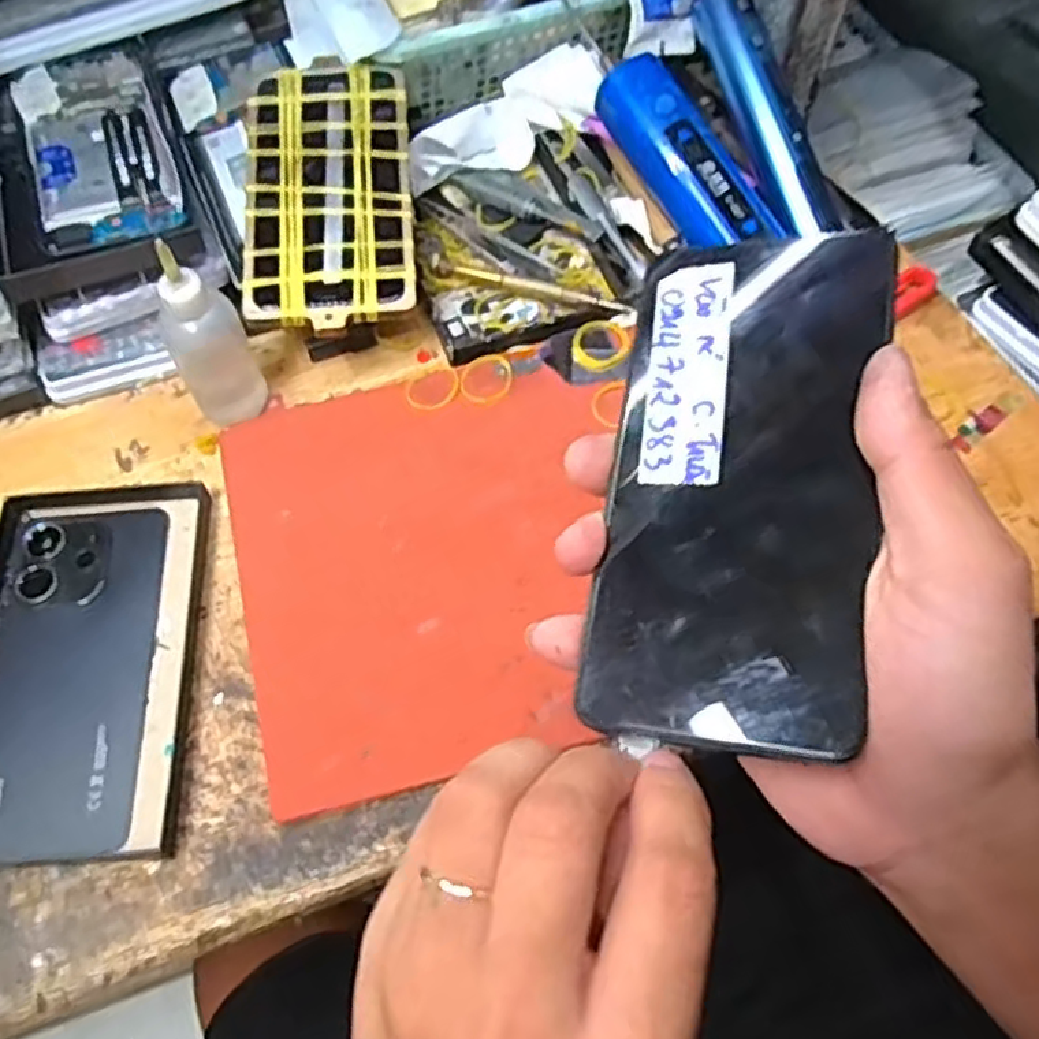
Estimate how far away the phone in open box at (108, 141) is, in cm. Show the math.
Edge pixels: (76, 59), (120, 242)
Actual size across the line of sight ≈ 10.1 cm
Size in pixels = √((120 - 76)² + (242 - 59)²) = 188 px
Focal length ≈ 890 px
Distance from the camera = focal length × actual size / size in pixels = 890 × 10.1 / 188 = 47.8 cm
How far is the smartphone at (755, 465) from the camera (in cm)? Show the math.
Edge pixels: (758, 241), (718, 751)
Actual size across the line of sight ≈ 15.0 cm
Size in pixels = √((758 - 718)² + (751 - 241)²) = 512 px
Distance from the camera = focal length × actual size / size in pixels = 890 × 15.0 / 512 = 26.1 cm
